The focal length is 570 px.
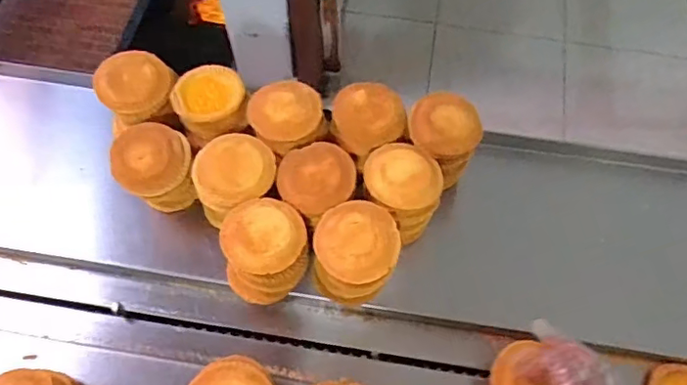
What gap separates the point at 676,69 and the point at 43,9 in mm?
2330

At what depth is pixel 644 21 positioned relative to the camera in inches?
67.14

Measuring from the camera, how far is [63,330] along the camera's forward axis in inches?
21.98

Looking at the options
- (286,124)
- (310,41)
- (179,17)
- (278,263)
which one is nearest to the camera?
(278,263)

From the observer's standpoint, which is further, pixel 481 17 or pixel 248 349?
pixel 481 17

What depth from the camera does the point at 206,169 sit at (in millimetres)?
520

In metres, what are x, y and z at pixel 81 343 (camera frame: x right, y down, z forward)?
(-0.251, 0.145, 0.542)

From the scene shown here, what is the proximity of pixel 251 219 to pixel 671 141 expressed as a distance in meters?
1.51

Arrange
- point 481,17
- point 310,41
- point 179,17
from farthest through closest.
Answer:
point 179,17 > point 481,17 > point 310,41

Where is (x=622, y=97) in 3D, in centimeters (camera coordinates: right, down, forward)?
(80.7, -27.6, 163.4)

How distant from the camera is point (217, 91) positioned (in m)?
0.57

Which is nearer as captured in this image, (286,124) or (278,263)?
(278,263)

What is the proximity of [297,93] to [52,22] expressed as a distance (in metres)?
2.23

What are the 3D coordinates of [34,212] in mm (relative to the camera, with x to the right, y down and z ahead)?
(-327, 21, 600)

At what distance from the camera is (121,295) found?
579mm

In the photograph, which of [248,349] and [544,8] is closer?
[248,349]

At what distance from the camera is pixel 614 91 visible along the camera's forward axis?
5.384 ft

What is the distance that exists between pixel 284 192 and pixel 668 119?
1478 millimetres

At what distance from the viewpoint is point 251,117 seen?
0.54 meters

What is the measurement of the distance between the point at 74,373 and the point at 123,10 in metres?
2.34

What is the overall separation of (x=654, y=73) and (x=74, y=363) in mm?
1648

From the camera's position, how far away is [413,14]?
172.8cm

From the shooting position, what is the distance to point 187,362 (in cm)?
53.1
